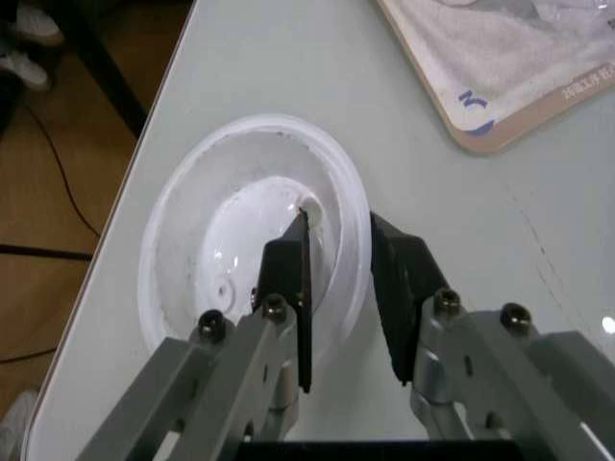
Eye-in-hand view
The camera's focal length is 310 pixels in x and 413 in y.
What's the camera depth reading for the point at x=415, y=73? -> 160 mm
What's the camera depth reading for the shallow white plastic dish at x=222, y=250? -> 147 mm
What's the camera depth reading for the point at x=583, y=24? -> 154 mm
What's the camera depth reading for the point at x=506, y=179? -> 132 mm
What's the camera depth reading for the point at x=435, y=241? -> 128 mm
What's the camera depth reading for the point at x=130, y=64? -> 1419 mm
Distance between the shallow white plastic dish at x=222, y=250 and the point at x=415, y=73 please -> 118 mm
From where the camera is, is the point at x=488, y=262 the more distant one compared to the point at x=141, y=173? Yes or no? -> No
